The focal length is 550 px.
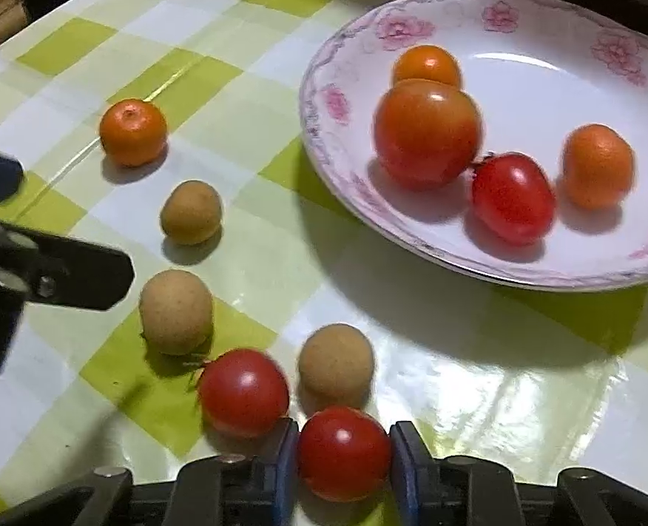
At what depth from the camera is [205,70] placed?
0.930 feet

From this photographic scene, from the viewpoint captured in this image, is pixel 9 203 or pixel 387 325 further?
pixel 9 203

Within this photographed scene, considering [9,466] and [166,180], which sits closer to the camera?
[9,466]

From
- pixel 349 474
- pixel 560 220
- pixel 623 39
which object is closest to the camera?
pixel 349 474

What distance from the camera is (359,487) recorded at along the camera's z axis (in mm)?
128

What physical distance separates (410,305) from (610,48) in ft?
0.56

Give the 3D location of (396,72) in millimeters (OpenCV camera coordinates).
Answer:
(31, -83, 228)

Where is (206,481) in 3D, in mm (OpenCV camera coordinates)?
(-20, 37, 87)

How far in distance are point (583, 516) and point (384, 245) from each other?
14.7cm

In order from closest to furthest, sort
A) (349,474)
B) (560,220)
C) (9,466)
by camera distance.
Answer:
(349,474) < (9,466) < (560,220)

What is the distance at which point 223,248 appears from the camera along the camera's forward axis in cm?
21.6

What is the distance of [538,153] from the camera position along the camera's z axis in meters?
0.22

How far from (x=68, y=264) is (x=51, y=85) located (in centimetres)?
21.5

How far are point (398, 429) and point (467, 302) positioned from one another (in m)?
0.08

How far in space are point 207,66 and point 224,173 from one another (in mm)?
85

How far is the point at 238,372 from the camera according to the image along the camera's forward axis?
0.535ft

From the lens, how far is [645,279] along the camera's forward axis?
0.504ft

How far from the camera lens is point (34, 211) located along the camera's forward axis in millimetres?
236

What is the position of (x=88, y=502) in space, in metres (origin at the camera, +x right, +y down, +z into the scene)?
(-0.037, 0.036, 0.074)

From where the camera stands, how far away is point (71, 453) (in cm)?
17.3

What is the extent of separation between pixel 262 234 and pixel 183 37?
6.40 inches

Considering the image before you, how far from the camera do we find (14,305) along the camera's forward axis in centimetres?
10.0
